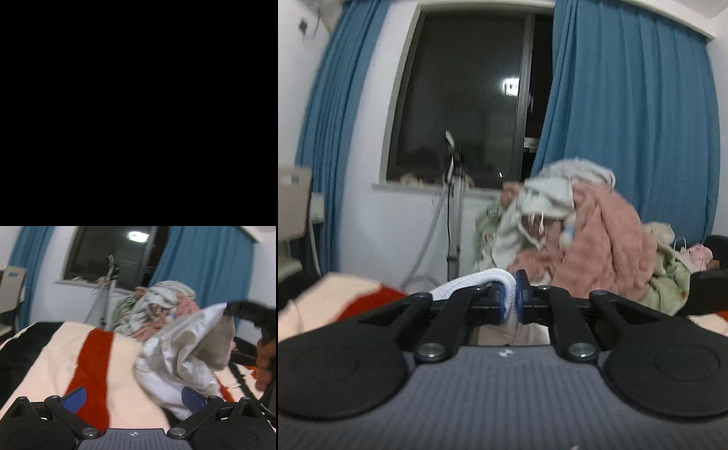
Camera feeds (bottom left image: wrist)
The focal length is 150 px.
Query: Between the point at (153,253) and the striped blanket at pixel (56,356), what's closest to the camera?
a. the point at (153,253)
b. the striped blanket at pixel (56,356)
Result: b
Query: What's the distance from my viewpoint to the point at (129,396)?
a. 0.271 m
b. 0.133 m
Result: a
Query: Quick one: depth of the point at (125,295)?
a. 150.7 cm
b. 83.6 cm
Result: a
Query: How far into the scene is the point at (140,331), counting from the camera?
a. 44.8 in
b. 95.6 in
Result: a
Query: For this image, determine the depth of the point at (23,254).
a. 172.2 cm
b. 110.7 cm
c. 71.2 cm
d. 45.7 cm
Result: b
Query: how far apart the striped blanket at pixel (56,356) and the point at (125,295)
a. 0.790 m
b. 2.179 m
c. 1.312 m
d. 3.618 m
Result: c
